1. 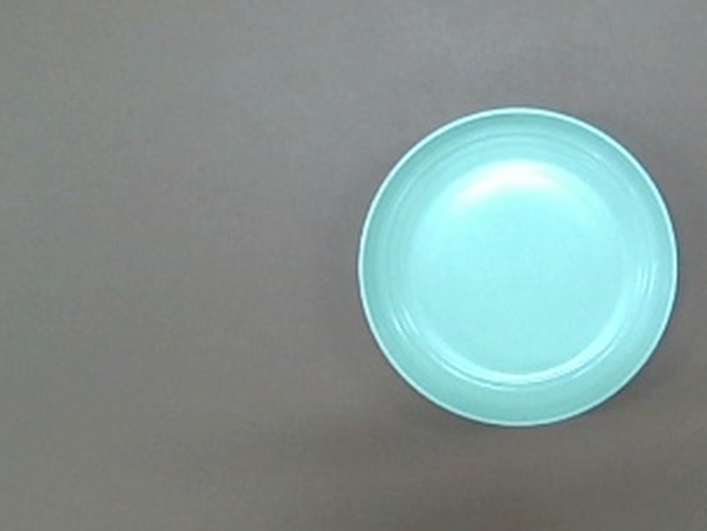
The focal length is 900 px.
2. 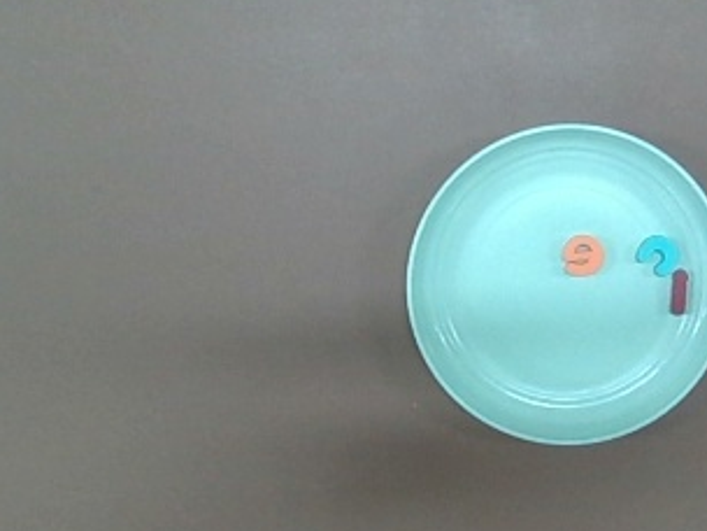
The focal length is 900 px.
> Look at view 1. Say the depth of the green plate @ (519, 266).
Looks like 57.7 cm.
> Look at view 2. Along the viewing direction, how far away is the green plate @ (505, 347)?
The camera is 57.1 cm from the green plate @ (505, 347).
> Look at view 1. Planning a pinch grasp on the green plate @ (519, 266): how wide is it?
19.8 cm wide.
